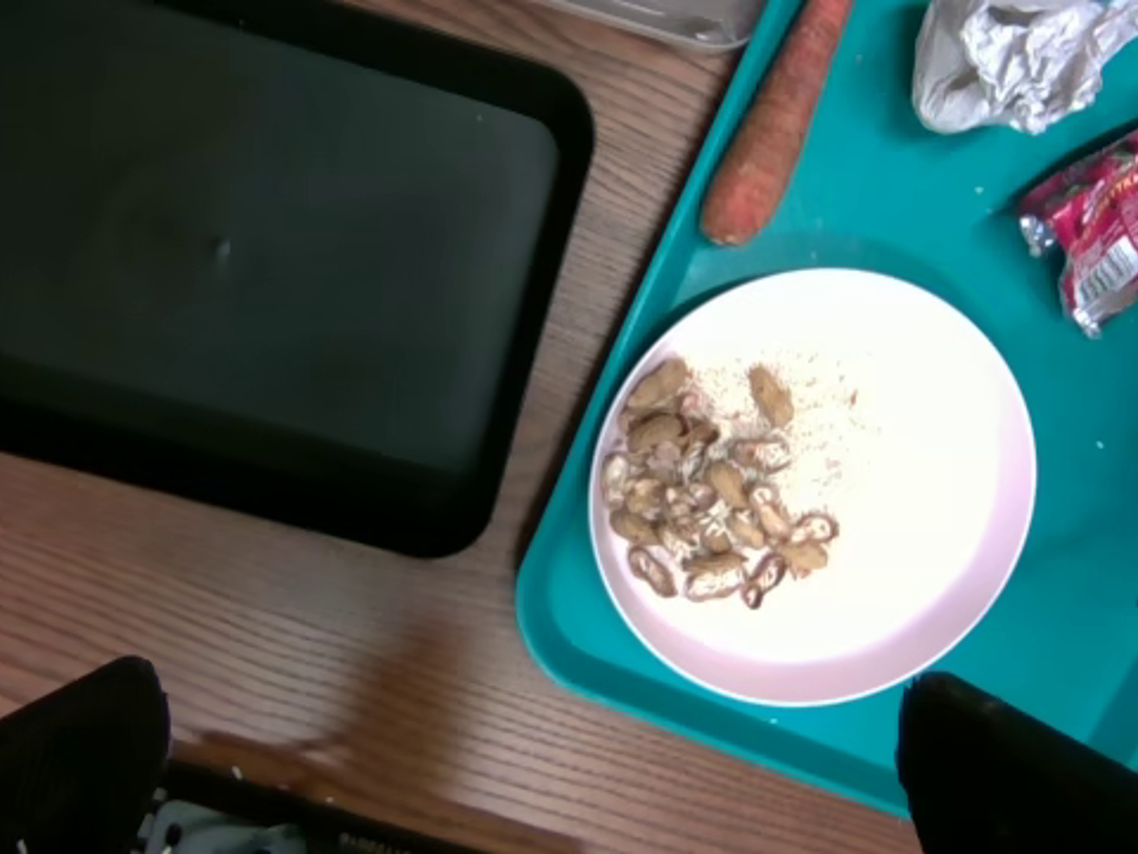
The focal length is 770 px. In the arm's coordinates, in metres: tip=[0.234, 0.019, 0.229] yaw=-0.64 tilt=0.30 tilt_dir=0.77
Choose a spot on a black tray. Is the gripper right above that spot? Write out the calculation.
Black tray: at (178, 224)
Spot straight below the gripper: (505, 427)
Offset right in the picture ≈ -0.131 m
Offset up in the picture ≈ 0.080 m
Picture right, in the arm's axes = (cos(yaw), sin(yaw)) = (cos(-0.64), sin(-0.64)) = (0.802, -0.597)
Picture up, in the arm's axes = (-sin(yaw), cos(yaw)) = (0.597, 0.802)
Move = offset right × picture right + offset up × picture up = -0.131 × (0.802, -0.597) + 0.080 × (0.597, 0.802) = (-0.057, 0.142) m
Target = tip + move = (0.234, 0.019) + (-0.057, 0.142) = (0.177, 0.161) m
Length of the move = √((-0.057)² + 0.142²) = 0.153 m
Lined up (within 0.02 m)? 0.153 ≥ 0.02, so no
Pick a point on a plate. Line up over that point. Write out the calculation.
Plate: at (909, 435)
Spot straight below the gripper: (505, 427)
Offset right in the picture ≈ 0.172 m
Offset up in the picture ≈ -0.003 m
Picture right, in the arm's axes = (cos(yaw), sin(yaw)) = (cos(-0.64), sin(-0.64)) = (0.802, -0.597)
Picture up, in the arm's axes = (-sin(yaw), cos(yaw)) = (0.597, 0.802)
Move = offset right × picture right + offset up × picture up = 0.172 × (0.802, -0.597) + (-0.003) × (0.597, 0.802) = (0.136, -0.105) m
Target = tip + move = (0.234, 0.019) + (0.136, -0.105) = (0.370, -0.086) m
Length of the move = √(0.136² + (-0.105)²) = 0.172 m
Lined up before moving (within 0.02 m)? 0.172 ≥ 0.02, so no
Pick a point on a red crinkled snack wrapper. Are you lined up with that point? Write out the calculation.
Red crinkled snack wrapper: at (1136, 202)
Spot straight below the gripper: (505, 427)
Offset right in the picture ≈ 0.242 m
Offset up in the picture ≈ 0.092 m
Picture right, in the arm's axes = (cos(yaw), sin(yaw)) = (cos(-0.64), sin(-0.64)) = (0.802, -0.597)
Picture up, in the arm's axes = (-sin(yaw), cos(yaw)) = (0.597, 0.802)
Move = offset right × picture right + offset up × picture up = 0.242 × (0.802, -0.597) + 0.092 × (0.597, 0.802) = (0.249, -0.071) m
Target = tip + move = (0.234, 0.019) + (0.249, -0.071) = (0.483, -0.052) m
Length of the move = √(0.249² + (-0.071)²) = 0.259 m
Lined up (within 0.02 m)? 0.259 ≥ 0.02, so no
